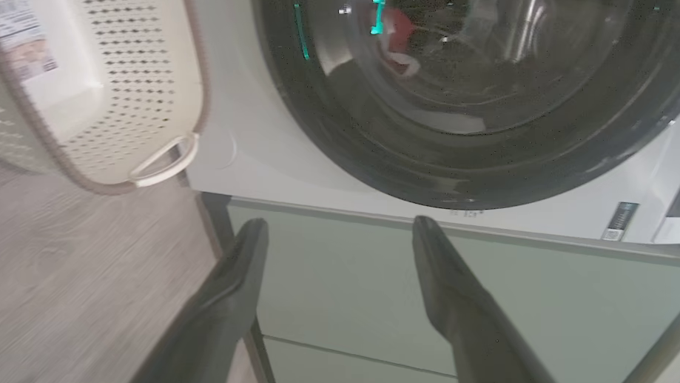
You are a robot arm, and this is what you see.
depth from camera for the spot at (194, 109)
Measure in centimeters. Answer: 50.9 centimeters
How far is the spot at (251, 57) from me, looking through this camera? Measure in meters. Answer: 0.519 meters
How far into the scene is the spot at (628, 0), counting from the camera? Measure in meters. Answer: 0.382 meters
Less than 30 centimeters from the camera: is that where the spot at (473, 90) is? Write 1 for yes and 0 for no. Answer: 0
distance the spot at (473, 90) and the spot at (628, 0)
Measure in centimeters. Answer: 19.1 centimeters
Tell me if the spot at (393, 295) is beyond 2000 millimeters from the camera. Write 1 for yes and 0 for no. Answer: 0
